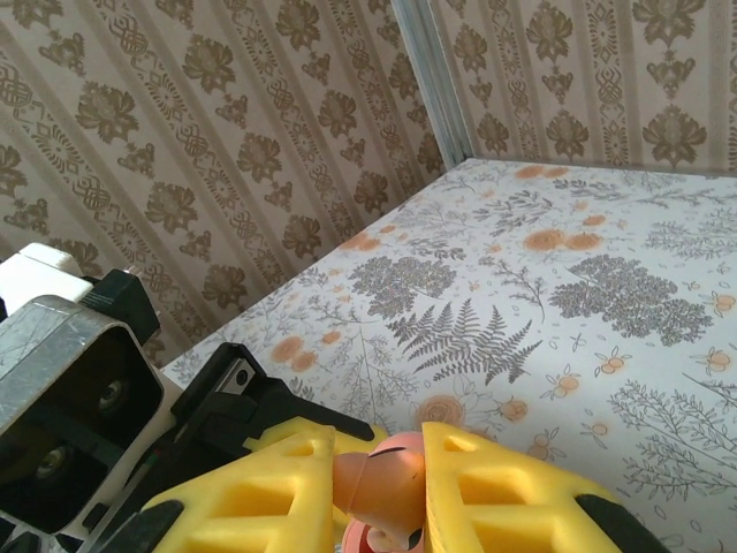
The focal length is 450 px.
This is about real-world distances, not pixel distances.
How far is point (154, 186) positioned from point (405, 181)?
40.4 centimetres

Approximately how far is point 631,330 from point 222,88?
22.19 inches

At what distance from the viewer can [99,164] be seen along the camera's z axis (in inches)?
21.88

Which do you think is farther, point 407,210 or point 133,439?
point 407,210

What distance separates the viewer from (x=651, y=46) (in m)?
0.475

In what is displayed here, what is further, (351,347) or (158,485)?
(351,347)

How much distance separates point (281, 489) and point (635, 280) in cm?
39.4

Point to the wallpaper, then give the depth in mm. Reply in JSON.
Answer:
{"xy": [229, 138], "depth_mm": 626}

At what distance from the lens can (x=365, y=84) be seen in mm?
708

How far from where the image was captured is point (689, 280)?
0.359 m

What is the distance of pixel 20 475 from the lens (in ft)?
0.312

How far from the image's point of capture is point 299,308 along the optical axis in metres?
0.570

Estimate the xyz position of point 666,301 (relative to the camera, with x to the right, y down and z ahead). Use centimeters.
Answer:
(23.3, 2.0, 35.2)

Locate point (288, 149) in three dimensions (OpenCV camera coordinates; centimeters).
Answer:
(-12.5, -19.0, 67.2)

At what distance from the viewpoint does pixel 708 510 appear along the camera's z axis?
0.759 feet

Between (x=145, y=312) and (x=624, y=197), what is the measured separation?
50.4 cm

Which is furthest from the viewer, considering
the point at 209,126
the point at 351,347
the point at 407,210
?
the point at 407,210

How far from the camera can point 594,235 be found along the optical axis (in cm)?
45.5
